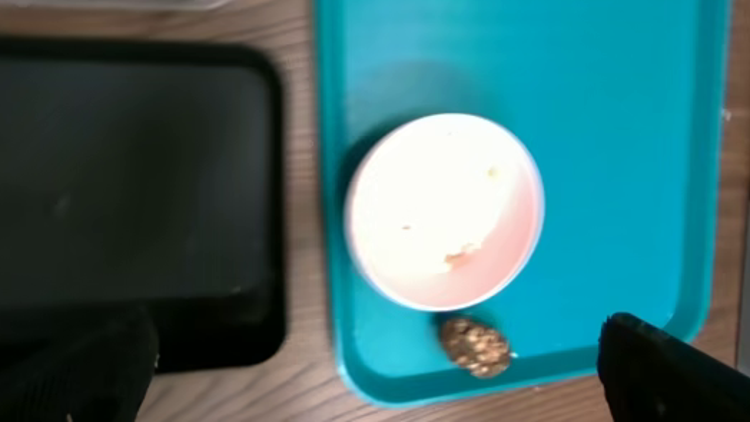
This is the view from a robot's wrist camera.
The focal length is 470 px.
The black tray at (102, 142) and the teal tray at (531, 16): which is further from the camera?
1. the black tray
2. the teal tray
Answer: 2
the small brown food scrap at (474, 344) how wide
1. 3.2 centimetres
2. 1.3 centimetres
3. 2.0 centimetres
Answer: 1
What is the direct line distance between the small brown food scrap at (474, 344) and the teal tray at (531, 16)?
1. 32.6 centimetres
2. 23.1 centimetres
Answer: 2
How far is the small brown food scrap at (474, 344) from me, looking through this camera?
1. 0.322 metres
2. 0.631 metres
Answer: 1
